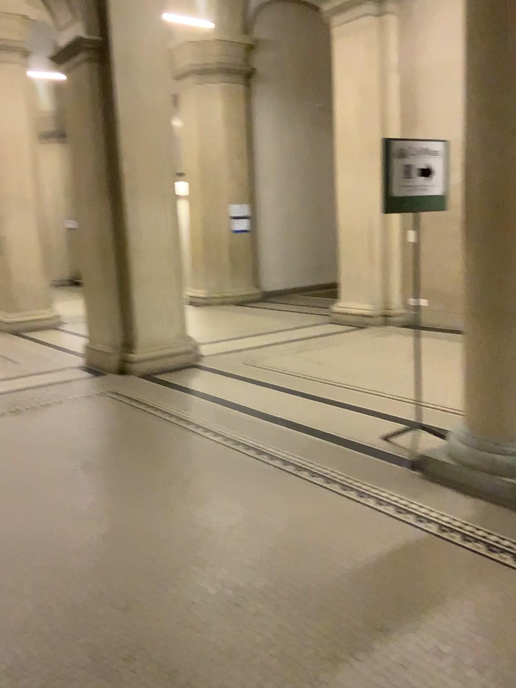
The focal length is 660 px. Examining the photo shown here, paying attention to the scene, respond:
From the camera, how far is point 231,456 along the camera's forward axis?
4071 mm

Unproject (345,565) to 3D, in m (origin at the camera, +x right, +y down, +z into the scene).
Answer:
(0.36, 0.90, 2.72)

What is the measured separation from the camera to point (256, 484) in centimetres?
361

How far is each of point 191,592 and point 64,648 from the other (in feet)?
1.66

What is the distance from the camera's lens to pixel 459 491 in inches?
133

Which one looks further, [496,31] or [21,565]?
[496,31]

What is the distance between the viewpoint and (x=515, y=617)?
7.67 ft

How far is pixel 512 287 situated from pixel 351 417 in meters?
1.85

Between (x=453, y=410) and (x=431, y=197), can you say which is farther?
(x=453, y=410)

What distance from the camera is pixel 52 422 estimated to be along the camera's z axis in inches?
194

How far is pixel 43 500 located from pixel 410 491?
1.93m

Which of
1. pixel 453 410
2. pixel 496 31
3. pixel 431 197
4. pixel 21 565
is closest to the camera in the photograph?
pixel 21 565

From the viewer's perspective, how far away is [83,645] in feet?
7.49

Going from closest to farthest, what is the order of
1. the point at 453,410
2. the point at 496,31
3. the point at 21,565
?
the point at 21,565 < the point at 496,31 < the point at 453,410

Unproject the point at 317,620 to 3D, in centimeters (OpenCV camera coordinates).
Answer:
(21, 97, 236)

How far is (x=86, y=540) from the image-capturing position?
304 centimetres

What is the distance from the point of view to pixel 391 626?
2.31 meters

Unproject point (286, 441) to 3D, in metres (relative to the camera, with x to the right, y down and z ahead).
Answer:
(0.19, 0.63, 4.31)

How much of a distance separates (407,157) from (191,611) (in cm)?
255

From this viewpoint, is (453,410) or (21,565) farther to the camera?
(453,410)

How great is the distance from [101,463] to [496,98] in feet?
9.78

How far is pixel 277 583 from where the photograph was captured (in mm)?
2603

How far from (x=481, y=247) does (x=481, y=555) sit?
1.55 m
